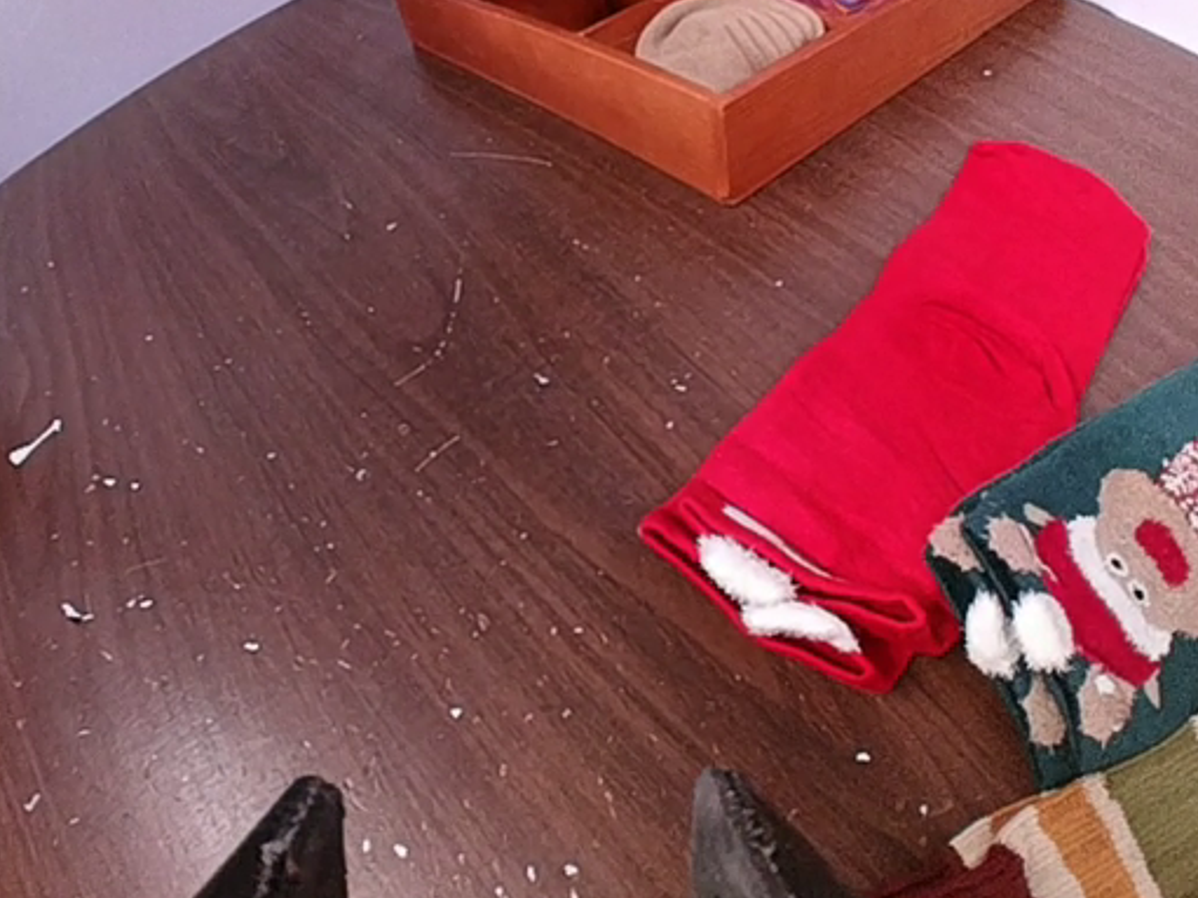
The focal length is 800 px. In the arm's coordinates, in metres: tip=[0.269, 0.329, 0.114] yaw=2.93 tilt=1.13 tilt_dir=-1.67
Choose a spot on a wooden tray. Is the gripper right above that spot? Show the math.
Wooden tray: at (559, 48)
Spot straight below the gripper: (618, 880)
Error right in the image ~ 0.014 m (measured in the arm's xy plane; from this camera angle, the point appears left of the landing spot)
Error up in the image ~ 0.312 m
Image right, in the arm's axes = (cos(yaw), sin(yaw)) = (cos(2.93), sin(2.93)) = (-0.978, 0.210)
Image up, in the arm's axes = (-sin(yaw), cos(yaw)) = (-0.210, -0.978)
Move = error right * image right + error up * image up = 0.014 * (-0.978, 0.210) + 0.312 * (-0.210, -0.978) = (-0.079, -0.302) m
New position = tip + move = (0.269, 0.329) + (-0.079, -0.302) = (0.190, 0.027) m
Length of the move = sqrt((-0.079)**2 + (-0.302)**2) = 0.312 m
Lined up (within 0.02 m)? 0.312 >= 0.02, so no
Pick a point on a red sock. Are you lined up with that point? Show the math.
Red sock: at (960, 364)
Spot straight below the gripper: (618, 880)
Error right in the image ~ 0.122 m
Error up in the image ~ 0.128 m
Image right, in the arm's axes = (cos(yaw), sin(yaw)) = (cos(2.93), sin(2.93)) = (-0.978, 0.210)
Image up, in the arm's axes = (-sin(yaw), cos(yaw)) = (-0.210, -0.978)
Move = error right * image right + error up * image up = 0.122 * (-0.978, 0.210) + 0.128 * (-0.210, -0.978) = (-0.146, -0.100) m
New position = tip + move = (0.269, 0.329) + (-0.146, -0.100) = (0.123, 0.229) m
Length of the move = sqrt((-0.146)**2 + (-0.100)**2) = 0.177 m
Lined up (within 0.02 m)? 0.177 >= 0.02, so no
